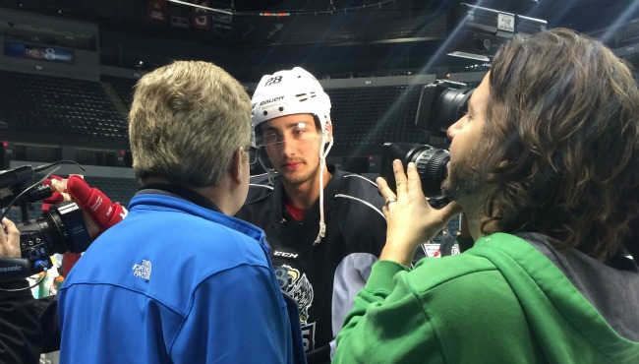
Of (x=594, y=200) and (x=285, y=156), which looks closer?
(x=594, y=200)

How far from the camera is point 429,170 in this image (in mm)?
1094

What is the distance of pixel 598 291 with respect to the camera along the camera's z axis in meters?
0.76

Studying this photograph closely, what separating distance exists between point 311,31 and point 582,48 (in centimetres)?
1678

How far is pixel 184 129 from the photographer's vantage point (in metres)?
1.02

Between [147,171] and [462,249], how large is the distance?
0.62 metres

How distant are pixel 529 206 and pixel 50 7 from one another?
54.6 ft

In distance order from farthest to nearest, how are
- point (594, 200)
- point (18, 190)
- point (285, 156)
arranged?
point (285, 156), point (18, 190), point (594, 200)

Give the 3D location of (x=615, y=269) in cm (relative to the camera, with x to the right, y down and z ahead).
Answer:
(44, 13, 82)

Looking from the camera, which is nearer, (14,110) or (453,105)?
(453,105)

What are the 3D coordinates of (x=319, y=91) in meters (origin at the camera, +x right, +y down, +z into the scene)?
(0.00, -0.34, 2.06)

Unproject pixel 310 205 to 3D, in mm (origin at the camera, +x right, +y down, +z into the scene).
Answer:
(-32, 80, 1934)

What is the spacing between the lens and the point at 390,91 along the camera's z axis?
16562 millimetres

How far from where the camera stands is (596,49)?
0.84 m

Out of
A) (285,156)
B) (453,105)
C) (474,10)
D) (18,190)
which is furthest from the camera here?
(474,10)

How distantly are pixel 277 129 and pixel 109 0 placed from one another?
50.1 feet

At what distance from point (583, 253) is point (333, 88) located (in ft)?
54.4

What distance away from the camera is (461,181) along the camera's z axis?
35.3 inches

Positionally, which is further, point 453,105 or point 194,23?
point 194,23

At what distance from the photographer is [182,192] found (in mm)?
1037

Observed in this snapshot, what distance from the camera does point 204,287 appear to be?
88 centimetres

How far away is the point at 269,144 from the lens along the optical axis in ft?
6.48

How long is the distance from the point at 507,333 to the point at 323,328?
3.61 feet
